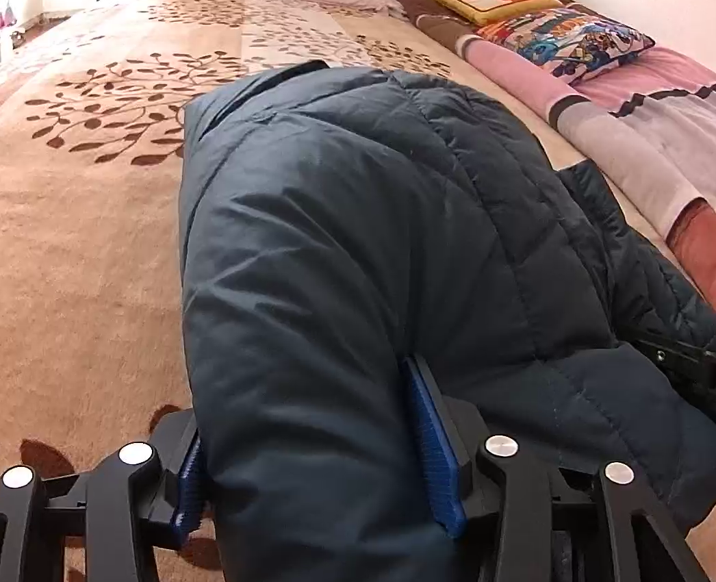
**Let me know the depth of the spot at pixel (430, 441). A rough figure will do. Reply in plain English.**
About 9 cm.

**Let me know the depth of the spot at pixel (0, 255). A rough figure will do. Reply in plain English.**
About 21 cm.

**Let me know the depth of the spot at pixel (4, 66). A rough figure will do. Reply in plain English.**
About 44 cm.

**Let me know the depth of the spot at pixel (520, 85). A rough figure will do. Reply in plain English.**
About 78 cm.

**Let me know the depth of the spot at pixel (419, 24). A rough figure will do. Reply in plain English.**
About 117 cm.

**Let me know the depth of the spot at pixel (183, 70). A rough figure will do. Reply in plain English.**
About 49 cm.

**What's the distance from my viewpoint to the spot at pixel (63, 163)? A rough figure will do. Reply in plain English.**
The camera is 29 cm from the spot at pixel (63, 163).

**how far the spot at pixel (0, 255) from the spot at pixel (419, 24)
A rough figure will do. Reply in plain English.**
Somewhere around 137 cm.

